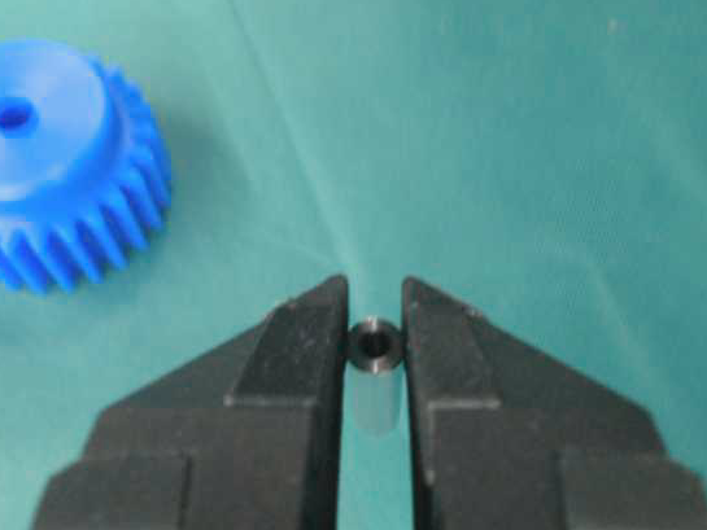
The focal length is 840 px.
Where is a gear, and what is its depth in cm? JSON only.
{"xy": [69, 175], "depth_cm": 25.4}
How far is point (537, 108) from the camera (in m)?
0.317
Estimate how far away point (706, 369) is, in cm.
27.0
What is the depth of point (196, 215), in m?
0.296
